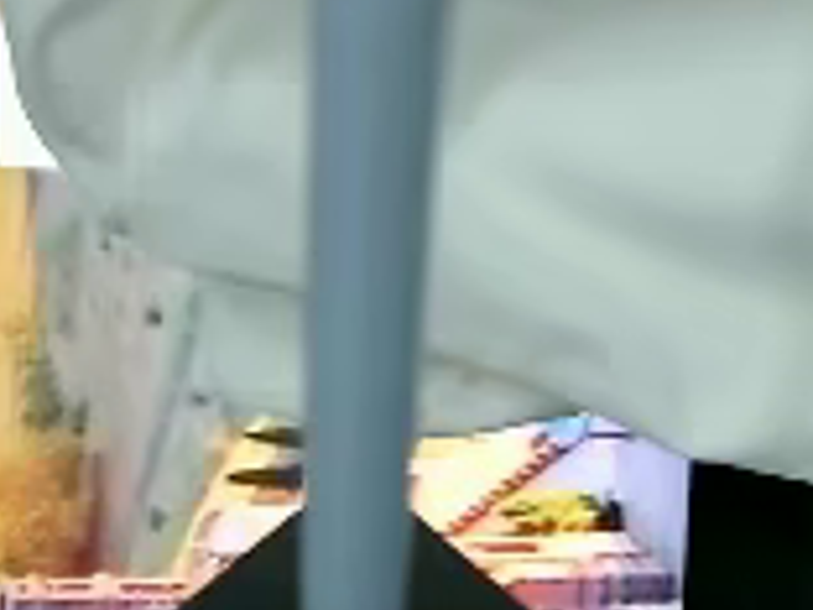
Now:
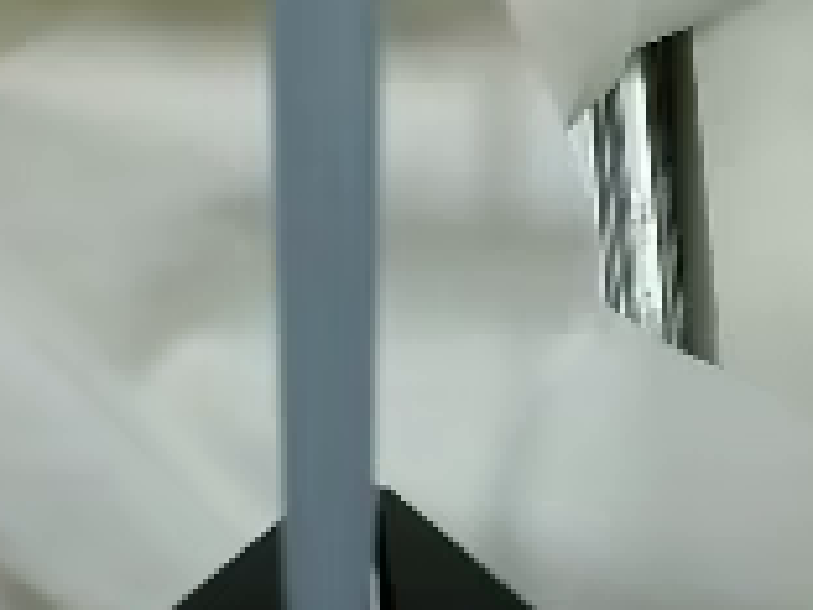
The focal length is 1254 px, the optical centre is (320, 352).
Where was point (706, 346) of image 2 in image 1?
out of view
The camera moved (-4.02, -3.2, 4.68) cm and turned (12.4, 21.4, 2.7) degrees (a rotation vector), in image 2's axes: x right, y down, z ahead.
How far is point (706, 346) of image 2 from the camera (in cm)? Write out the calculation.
Match in image 1: out of view, so can't triangulate
Estimated depth: about 35.3 cm
